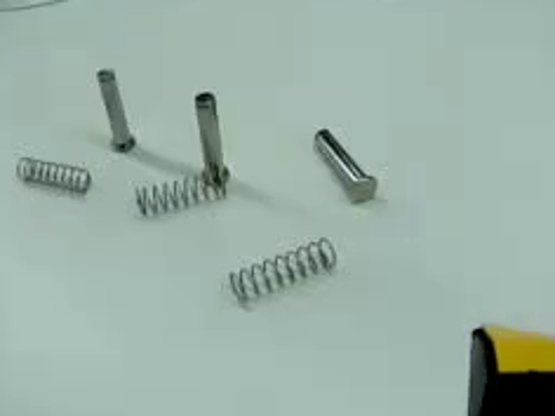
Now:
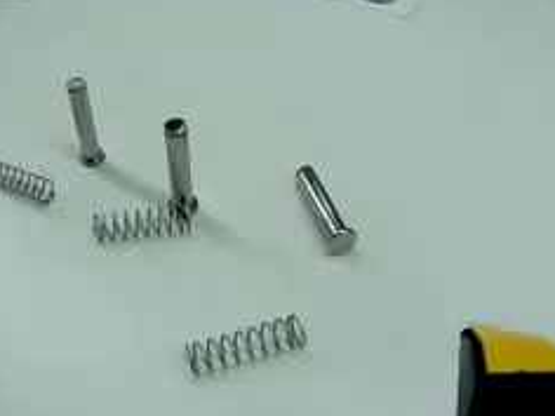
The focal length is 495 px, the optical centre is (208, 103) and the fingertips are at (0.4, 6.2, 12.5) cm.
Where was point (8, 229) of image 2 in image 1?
[45, 220]
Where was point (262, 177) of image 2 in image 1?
[284, 144]
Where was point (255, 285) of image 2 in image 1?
[289, 235]
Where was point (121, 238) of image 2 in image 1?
[162, 209]
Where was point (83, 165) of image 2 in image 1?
[116, 152]
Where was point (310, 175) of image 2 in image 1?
[328, 137]
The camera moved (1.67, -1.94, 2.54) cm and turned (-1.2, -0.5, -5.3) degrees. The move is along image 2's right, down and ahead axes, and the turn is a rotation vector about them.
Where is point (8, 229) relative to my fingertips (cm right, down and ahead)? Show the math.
Same point in image 1: (45, 220)
Lens distortion: too large to triangulate
Depth by eye: about 26.1 cm
Right of the camera: about -11.5 cm
Down from the camera: about 7.2 cm
Offset = (right, down, depth) - fingertips = (-11.5, 7.2, 26.1) - (0.4, 6.2, 12.5) = (-11.9, 1.0, 13.6) cm
Between the fingers? no
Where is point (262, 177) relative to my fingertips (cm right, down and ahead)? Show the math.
Same point in image 1: (284, 144)
Lens distortion: small
Without the rotation = (284, 144) rotated by (1.2, 0.5, 5.3) degrees = (285, 141)
Disparity in y = 141 - 177 = -36 px
Pixels from centre = 141 - 103 = 38 px
Depth = (focal length * move down - pixels from centre * move ahead) / disparity = (495 * (-1.94) - 38 * 2.54) / (-36) = (-960.3 - 96.52) / (-36) = -1056.82 / (-36) = 29.4 cm
Right of the camera = (x - centre x) * depth / focal length = (262 - 208) * 29.4 / 495 = 3.2 cm
Down from the camera = (y - centre y) * depth / focal length = (177 - 103) * 29.4 / 495 = 4.4 cm
Offset = (right, down, depth) - fingertips = (3.2, 4.4, 29.4) - (0.4, 6.2, 12.5) = (2.8, -1.8, 16.9) cm
Between the fingers? no
